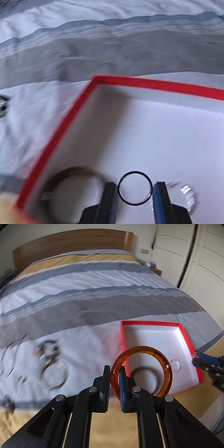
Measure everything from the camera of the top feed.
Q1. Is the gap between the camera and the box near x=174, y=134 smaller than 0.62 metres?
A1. yes

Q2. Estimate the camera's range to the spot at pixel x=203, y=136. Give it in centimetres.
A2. about 23.8 centimetres

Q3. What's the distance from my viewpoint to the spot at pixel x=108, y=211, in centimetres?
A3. about 8.7 centimetres

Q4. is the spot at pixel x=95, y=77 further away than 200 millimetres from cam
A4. yes

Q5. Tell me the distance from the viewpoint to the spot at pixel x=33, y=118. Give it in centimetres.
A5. about 32.2 centimetres

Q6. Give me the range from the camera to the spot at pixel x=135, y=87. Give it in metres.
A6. about 0.286 metres

